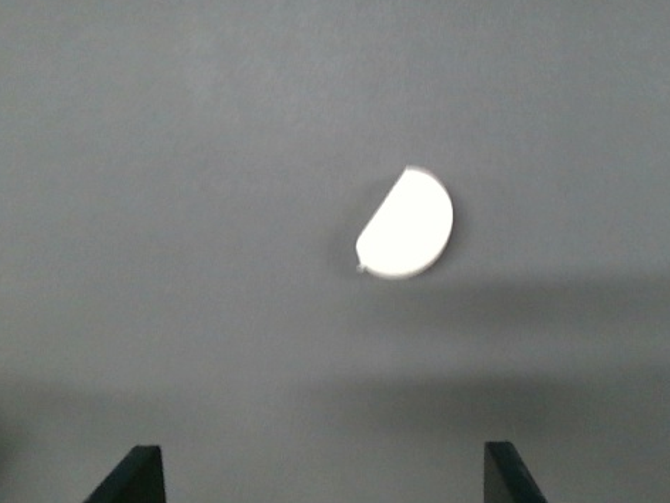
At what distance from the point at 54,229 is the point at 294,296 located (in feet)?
0.53

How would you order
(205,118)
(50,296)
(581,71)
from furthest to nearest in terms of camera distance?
(50,296) > (205,118) > (581,71)

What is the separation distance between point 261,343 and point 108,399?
0.382 ft

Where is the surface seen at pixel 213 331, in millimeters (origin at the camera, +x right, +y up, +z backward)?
(-79, -53, -363)

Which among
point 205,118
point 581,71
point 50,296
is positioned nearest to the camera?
point 581,71

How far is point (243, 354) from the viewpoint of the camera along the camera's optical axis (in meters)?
0.36

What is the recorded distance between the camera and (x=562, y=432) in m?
0.35

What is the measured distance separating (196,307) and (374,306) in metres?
0.12

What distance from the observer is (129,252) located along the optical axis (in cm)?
36.2

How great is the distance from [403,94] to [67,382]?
0.29 meters

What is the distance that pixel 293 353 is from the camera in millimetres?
360

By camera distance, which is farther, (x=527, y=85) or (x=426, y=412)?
(x=426, y=412)

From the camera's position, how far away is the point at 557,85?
31.8 cm

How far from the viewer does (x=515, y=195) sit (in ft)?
1.08

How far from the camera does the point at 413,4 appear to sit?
32.1cm

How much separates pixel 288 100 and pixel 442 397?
21.0cm

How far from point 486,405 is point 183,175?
0.24 meters

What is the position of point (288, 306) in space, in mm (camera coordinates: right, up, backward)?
(-29, -35, -355)

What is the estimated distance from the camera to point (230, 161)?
346mm

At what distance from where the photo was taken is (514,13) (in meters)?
0.32

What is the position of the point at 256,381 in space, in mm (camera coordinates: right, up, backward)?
(-52, -86, -365)

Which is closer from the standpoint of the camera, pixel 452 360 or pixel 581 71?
pixel 581 71

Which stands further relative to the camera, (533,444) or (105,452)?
(105,452)
